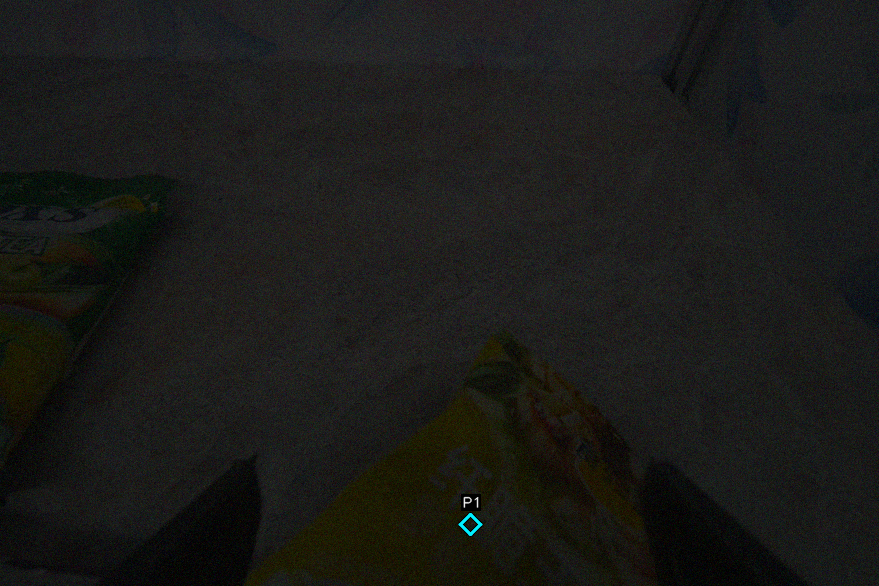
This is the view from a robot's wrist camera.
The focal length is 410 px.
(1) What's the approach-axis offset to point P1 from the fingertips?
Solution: 1.3 cm
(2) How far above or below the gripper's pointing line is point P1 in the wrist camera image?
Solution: down 3.5 cm
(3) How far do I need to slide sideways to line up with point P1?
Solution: right 0.6 cm
